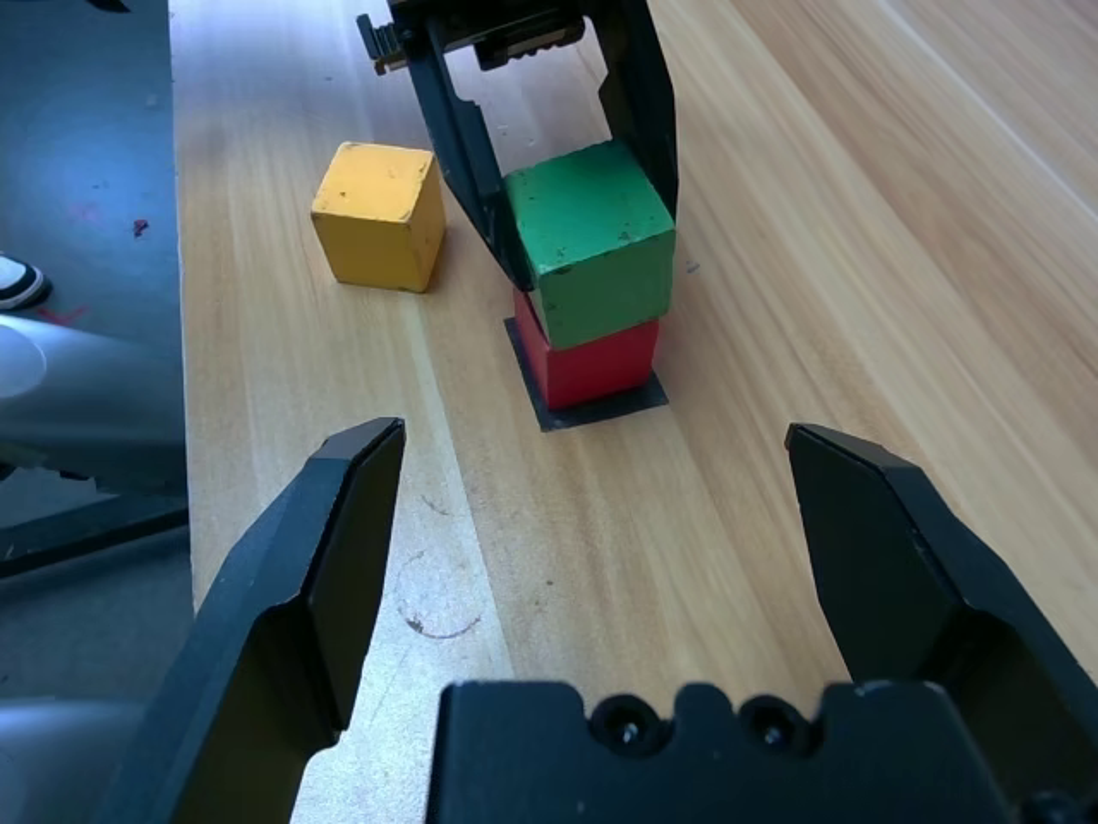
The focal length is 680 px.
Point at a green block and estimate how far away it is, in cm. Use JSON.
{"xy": [596, 227], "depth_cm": 18.6}
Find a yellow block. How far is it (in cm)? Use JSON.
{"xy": [380, 218], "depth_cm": 24.5}
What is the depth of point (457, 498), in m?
0.230
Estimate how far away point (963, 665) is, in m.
0.082
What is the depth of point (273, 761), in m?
0.077
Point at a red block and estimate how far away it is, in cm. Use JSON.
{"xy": [611, 364], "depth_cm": 23.4}
